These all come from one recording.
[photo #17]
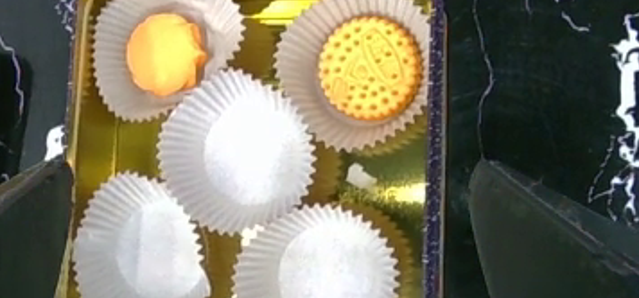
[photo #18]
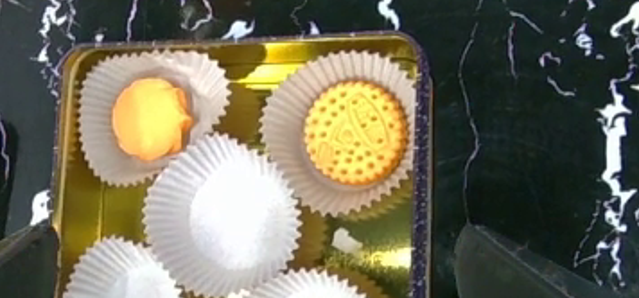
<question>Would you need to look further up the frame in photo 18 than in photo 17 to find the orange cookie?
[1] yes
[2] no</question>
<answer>2</answer>
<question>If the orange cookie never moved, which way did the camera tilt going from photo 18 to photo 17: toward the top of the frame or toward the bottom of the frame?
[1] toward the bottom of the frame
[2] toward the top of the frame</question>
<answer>1</answer>
